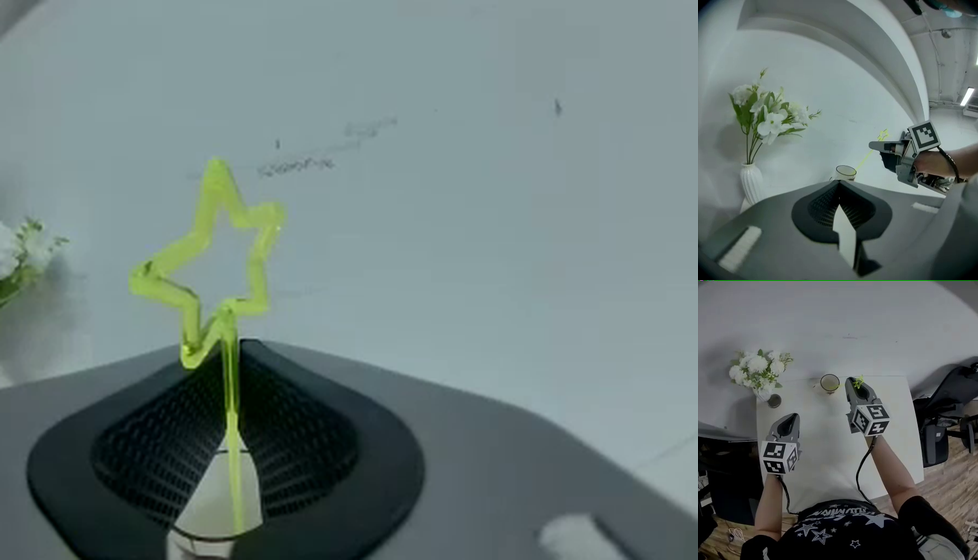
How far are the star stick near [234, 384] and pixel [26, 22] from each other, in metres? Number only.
0.490
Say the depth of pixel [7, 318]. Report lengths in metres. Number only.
0.260
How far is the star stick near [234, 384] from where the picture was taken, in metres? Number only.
0.104
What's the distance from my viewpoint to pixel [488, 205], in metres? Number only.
0.198
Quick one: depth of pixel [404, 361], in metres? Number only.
0.224
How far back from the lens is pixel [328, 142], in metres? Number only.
0.194
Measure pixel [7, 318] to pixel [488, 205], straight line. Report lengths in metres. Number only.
0.517
